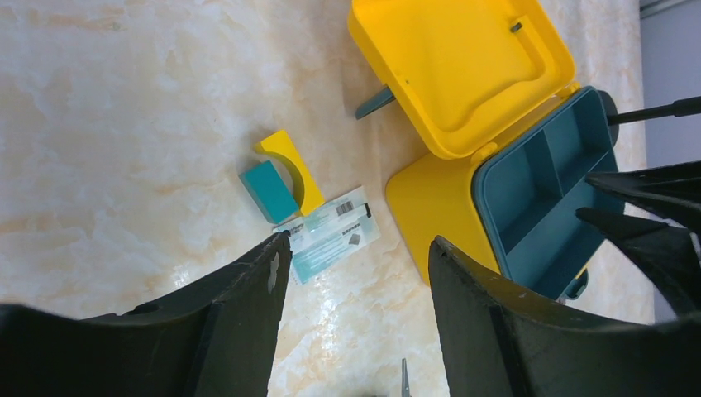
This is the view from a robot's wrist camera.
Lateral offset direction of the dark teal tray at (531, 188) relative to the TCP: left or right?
right
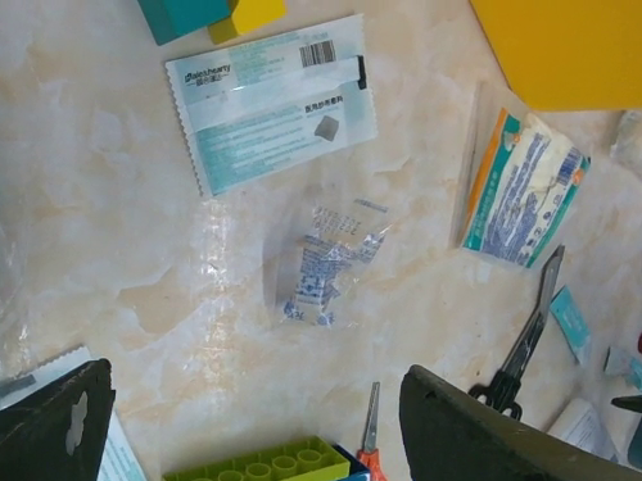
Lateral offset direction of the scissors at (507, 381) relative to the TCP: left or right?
right
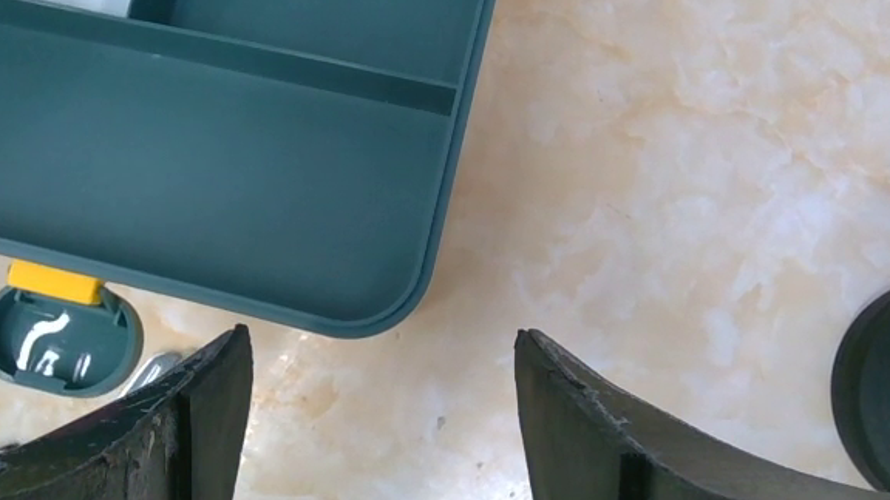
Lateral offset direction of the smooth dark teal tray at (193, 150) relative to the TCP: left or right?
left
